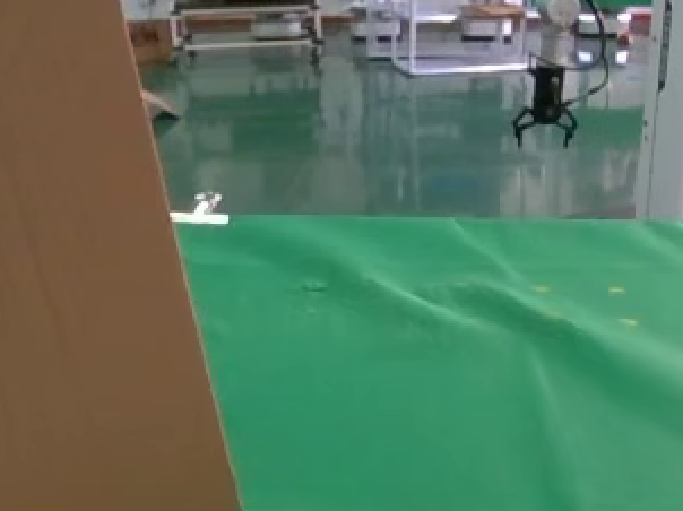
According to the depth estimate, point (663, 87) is 198.0 cm from the camera.
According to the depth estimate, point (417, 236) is 82.4 cm from the camera.
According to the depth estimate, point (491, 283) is 71.5 cm from the camera.
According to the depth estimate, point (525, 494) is 46.2 cm from the camera.
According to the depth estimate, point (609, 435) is 51.0 cm from the camera.
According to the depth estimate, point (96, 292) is 33.5 cm from the camera.
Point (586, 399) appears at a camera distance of 54.8 cm.
